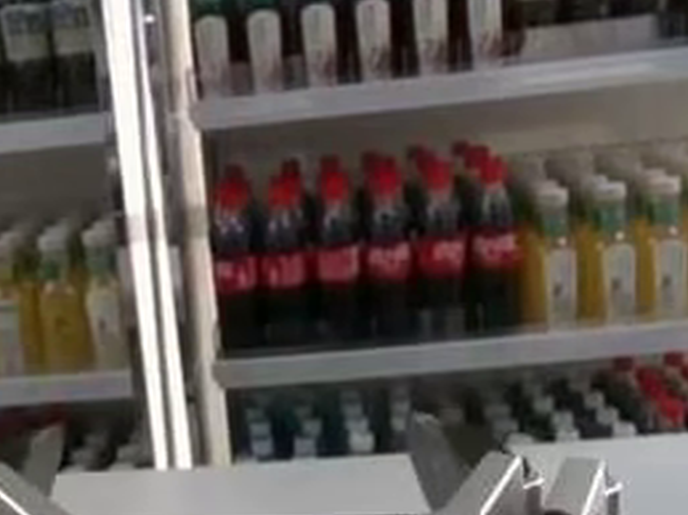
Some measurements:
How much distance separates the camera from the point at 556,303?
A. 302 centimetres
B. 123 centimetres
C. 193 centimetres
B
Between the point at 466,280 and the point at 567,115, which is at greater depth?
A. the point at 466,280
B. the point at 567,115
B
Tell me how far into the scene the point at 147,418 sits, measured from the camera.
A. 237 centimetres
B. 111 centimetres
B
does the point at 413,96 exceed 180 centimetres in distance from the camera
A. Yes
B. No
B
